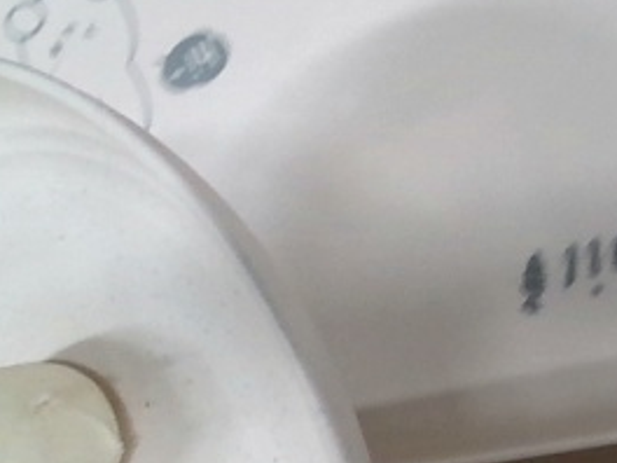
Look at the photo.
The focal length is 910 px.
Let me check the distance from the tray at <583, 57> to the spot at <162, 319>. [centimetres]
~12.6 cm
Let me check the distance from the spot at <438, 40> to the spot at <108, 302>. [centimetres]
~11.6 cm
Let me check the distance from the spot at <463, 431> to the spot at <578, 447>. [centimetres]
~3.4 cm
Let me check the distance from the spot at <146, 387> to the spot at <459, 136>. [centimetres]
~11.2 cm
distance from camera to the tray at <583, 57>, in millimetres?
~233 mm
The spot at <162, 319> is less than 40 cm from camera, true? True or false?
true
